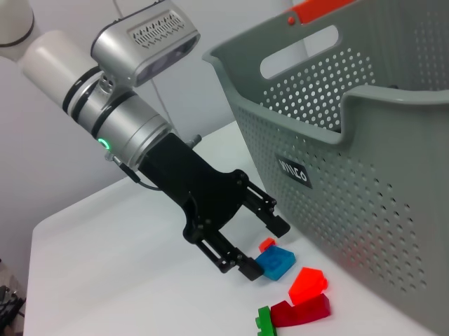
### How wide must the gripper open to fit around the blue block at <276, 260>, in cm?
2.9 cm

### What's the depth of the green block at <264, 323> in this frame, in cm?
33.3 cm

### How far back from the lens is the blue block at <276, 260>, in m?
0.394 m

